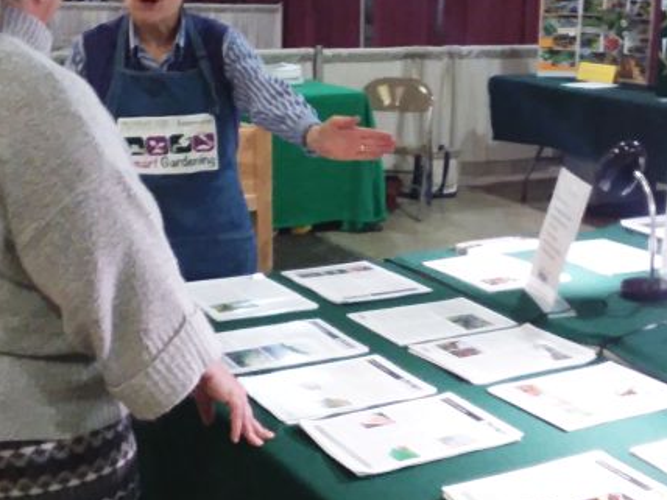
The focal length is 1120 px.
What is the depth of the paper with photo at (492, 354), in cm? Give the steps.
Endpoints: (410, 349), (595, 358)
Physical span: about 30.1 cm
Span in the image = sqrt((595 - 410)^2 + (358 - 349)^2) = 185 px
Distance from the camera = focal length * physical span / span in the image = 1120 * 30.1 / 185 = 182.2 cm
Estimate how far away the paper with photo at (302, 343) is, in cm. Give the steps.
Endpoints: (229, 368), (367, 346)
Physical span: about 23.0 cm
Span in the image = sqrt((367 - 229)^2 + (368 - 346)^2) = 140 px
Distance from the camera = focal length * physical span / span in the image = 1120 * 23.0 / 140 = 184.0 cm
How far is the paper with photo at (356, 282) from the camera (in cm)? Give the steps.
Endpoints: (282, 272), (431, 291)
Physical span: about 30.2 cm
Span in the image = sqrt((431 - 282)^2 + (291 - 272)^2) = 150 px
Distance from the camera = focal length * physical span / span in the image = 1120 * 30.2 / 150 = 225.5 cm
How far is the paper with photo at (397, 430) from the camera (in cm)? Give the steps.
Endpoints: (301, 427), (521, 438)
Physical span: about 29.2 cm
Span in the image = sqrt((521 - 301)^2 + (438 - 427)^2) = 220 px
Distance from the camera = focal length * physical span / span in the image = 1120 * 29.2 / 220 = 148.7 cm
